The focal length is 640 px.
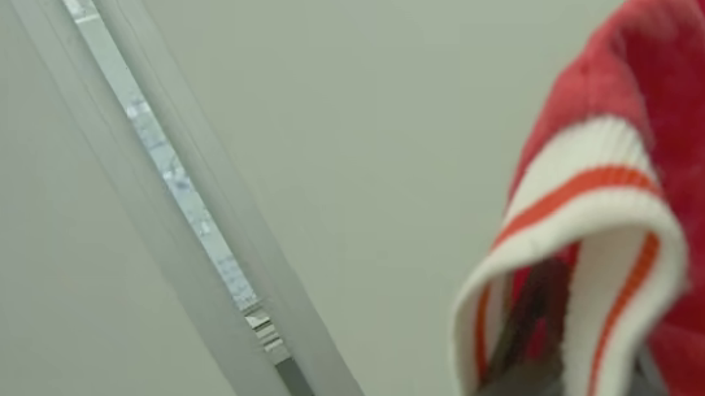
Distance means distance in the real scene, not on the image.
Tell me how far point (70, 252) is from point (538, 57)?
1.546 ft

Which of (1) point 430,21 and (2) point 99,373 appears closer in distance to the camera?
(2) point 99,373

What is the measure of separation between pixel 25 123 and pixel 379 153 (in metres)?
0.28

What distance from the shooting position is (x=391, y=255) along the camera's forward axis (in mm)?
612

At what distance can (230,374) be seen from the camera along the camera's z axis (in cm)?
57.2

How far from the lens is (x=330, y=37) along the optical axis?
650 millimetres

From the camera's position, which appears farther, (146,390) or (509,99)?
(509,99)

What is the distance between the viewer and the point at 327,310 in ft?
1.95

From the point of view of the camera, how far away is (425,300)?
60.5 cm

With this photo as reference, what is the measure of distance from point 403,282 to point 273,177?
15.0 centimetres

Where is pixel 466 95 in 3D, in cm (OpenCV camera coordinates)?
(11.6, -10.7, 65.8)

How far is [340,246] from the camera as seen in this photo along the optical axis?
0.61m

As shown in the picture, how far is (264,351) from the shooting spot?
580mm

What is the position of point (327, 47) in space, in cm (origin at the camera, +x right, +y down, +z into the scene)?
(-2.0, -14.3, 64.8)

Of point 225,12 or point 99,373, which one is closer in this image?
point 99,373

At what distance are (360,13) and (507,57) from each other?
0.15m

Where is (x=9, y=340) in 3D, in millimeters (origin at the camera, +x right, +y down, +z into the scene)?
(-254, 111, 560)

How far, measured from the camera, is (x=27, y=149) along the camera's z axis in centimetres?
59.7

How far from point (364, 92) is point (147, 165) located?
0.649 feet

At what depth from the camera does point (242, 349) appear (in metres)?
0.58

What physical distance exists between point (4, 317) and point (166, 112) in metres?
0.20
